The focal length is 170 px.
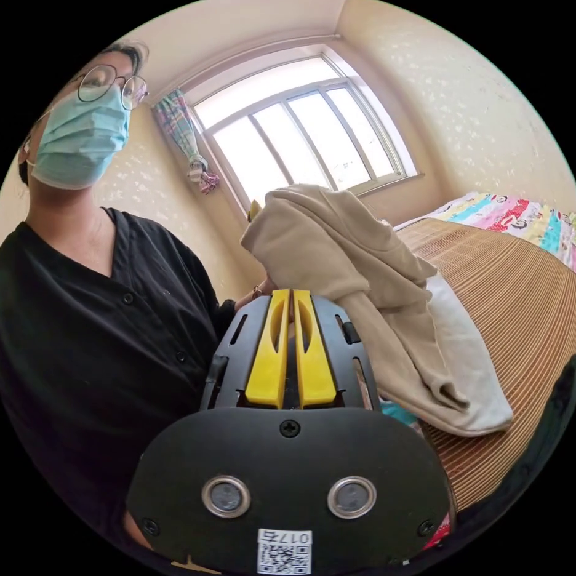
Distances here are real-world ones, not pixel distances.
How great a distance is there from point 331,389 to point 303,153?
7.397ft

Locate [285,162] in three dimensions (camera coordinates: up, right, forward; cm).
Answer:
(144.6, -3.3, 168.1)

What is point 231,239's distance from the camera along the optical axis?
1.84m

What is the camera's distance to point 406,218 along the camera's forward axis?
5.162 ft

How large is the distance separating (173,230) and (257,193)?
3.386 ft

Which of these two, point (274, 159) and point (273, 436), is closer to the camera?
point (273, 436)

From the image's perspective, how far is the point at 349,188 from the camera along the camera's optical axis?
1745 millimetres

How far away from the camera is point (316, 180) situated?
5.713 feet

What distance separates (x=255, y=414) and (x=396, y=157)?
261.5 centimetres

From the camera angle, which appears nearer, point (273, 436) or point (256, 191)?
point (273, 436)

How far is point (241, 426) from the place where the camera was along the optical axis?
4.2cm

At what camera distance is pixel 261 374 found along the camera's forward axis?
65 millimetres

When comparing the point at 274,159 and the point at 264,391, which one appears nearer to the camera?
the point at 264,391

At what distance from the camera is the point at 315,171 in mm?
1708

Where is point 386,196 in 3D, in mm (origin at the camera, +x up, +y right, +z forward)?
(1014, 1081, 1560)

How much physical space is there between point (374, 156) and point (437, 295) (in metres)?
2.12

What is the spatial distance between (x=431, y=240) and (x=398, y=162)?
5.204 feet

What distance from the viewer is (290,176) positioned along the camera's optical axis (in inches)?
67.96

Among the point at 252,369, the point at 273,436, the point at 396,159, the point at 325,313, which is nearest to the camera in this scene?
the point at 273,436

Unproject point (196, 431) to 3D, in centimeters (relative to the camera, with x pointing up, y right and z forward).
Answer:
(-4.5, -3.0, 3.8)

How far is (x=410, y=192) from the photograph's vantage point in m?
1.49

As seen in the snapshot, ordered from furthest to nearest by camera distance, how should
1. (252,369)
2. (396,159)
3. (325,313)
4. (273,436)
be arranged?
(396,159) > (325,313) > (252,369) > (273,436)

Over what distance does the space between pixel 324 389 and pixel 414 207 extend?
2.26 metres
